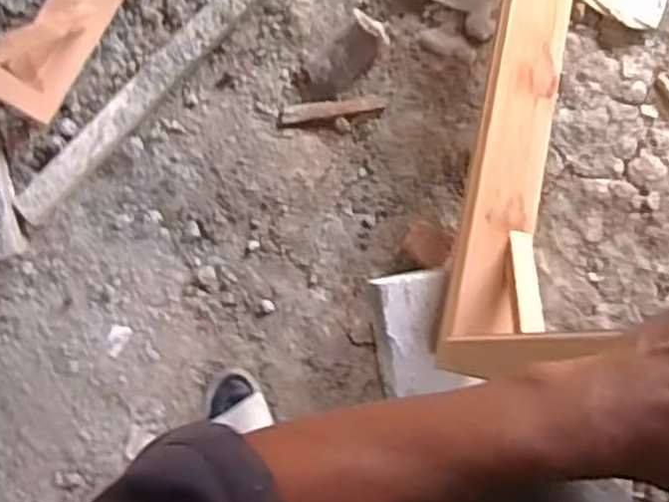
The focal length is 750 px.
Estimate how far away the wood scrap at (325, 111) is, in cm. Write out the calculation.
Opposite edges: (278, 117), (387, 102)
Physical size ≈ 20.4 cm
Size in pixels = √((387 − 278)² + (117 − 102)²) = 110 px
Depth = focal length × physical size ÷ size in pixels = 750 × 20.4 ÷ 110 = 139.1 cm
